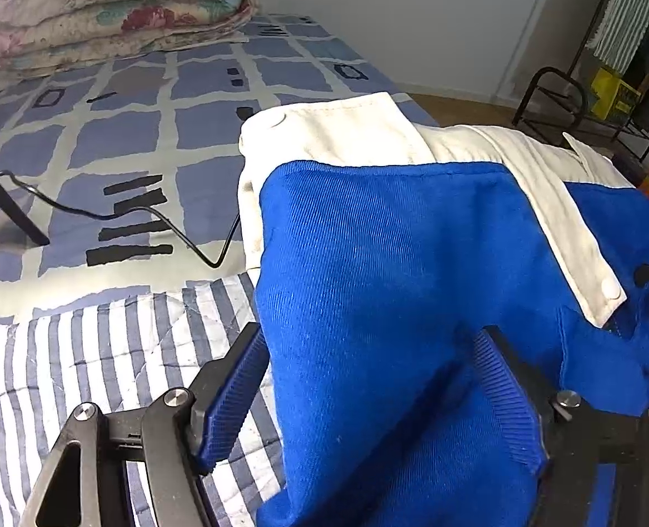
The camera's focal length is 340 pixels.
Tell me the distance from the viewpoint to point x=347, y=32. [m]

1.105 m.

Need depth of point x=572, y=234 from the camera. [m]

0.143 m.

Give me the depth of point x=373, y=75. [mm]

609 mm.

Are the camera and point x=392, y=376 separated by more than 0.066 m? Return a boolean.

True

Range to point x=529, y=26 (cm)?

123.0 cm.

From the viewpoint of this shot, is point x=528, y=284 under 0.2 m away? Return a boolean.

True

